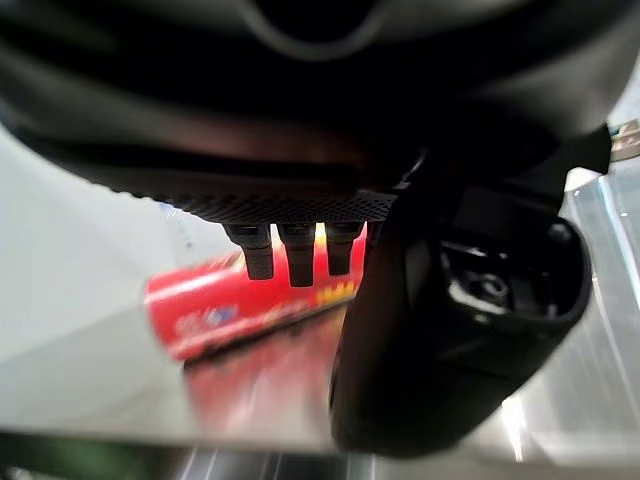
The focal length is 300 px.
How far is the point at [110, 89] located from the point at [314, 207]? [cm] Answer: approx 4.3 centimeters
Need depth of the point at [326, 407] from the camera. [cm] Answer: The camera is 13.1 centimeters from the point at [326, 407].
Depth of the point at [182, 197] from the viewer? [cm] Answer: It's roughly 6.3 centimeters from the lens.
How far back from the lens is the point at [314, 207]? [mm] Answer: Estimated at 74 millimeters.
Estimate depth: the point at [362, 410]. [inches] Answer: The point at [362, 410] sits about 2.7 inches away.
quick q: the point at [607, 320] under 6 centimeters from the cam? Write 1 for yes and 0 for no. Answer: 0
